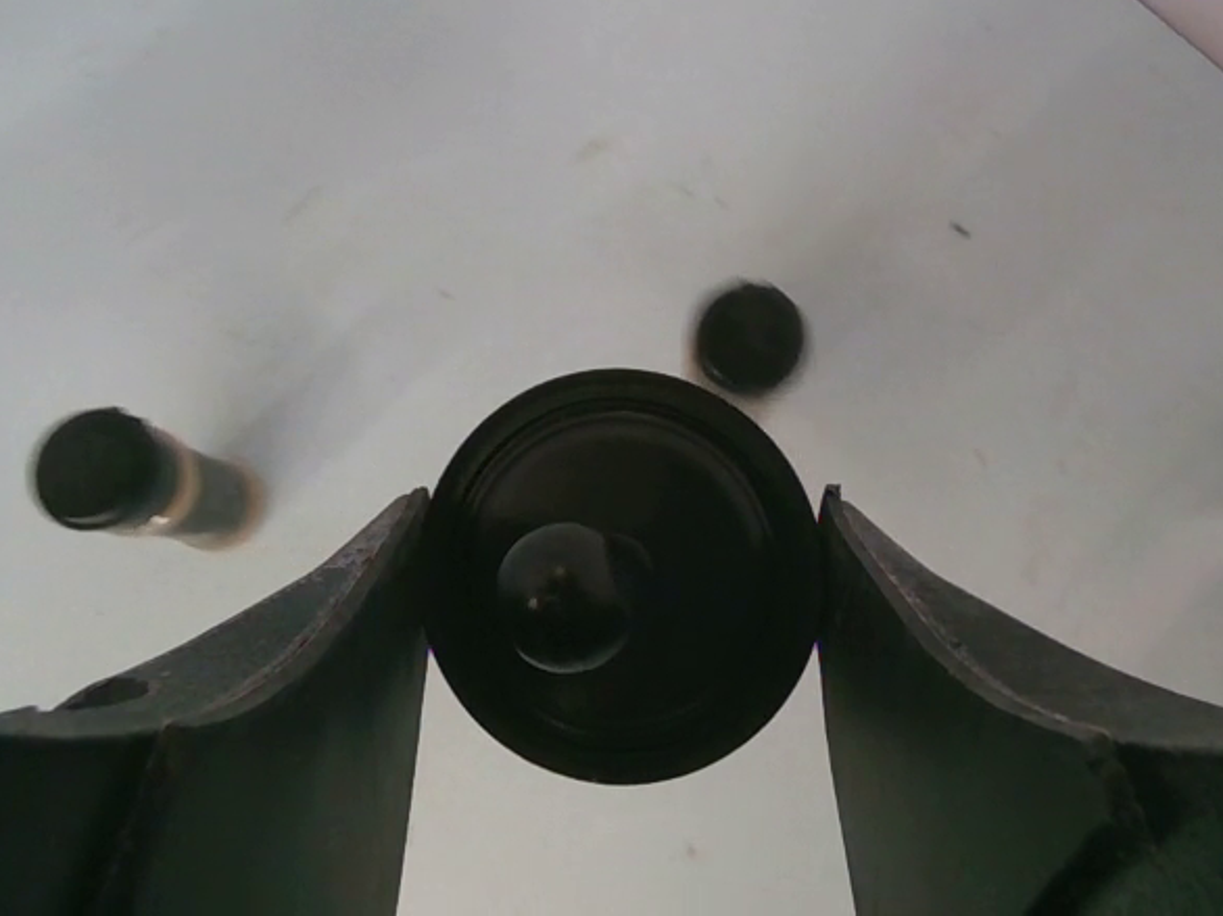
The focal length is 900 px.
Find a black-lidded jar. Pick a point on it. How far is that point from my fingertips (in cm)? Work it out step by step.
Where the fingertips would meet: at (627, 517), depth ≈ 14.9 cm
Black-lidded jar: at (124, 478), depth ≈ 29.2 cm
Forward = object depth - fingertip depth = 29.2 - 14.9 = 14.3 cm
Right of the fingertips ≈ -16.6 cm
Down from the fingertips ≈ 0.4 cm
Straight-line distance = √(forward² + right² + down²) = √(14.3² + (-16.6)² + 0.4²) = 21.9 cm
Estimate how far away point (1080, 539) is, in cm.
40.2
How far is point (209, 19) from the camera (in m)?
0.45
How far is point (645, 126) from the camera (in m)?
0.44
